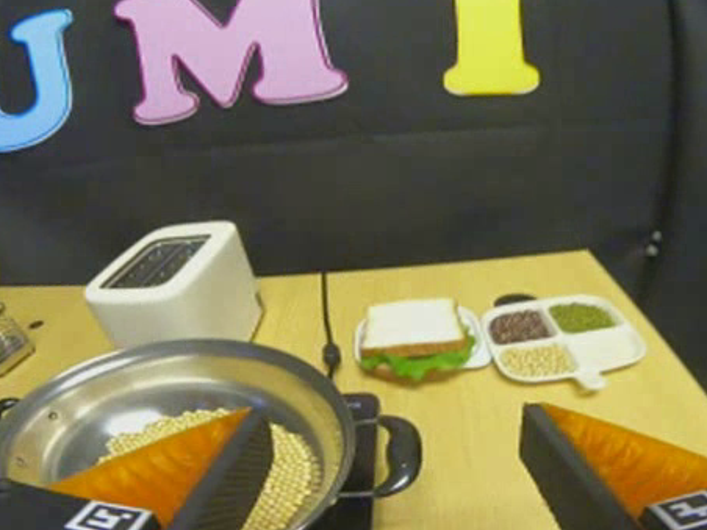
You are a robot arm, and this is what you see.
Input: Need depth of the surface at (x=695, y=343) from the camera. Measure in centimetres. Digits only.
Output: 70.4
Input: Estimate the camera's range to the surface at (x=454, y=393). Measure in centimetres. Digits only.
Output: 40.4
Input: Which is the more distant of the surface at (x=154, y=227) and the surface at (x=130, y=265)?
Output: surface at (x=154, y=227)
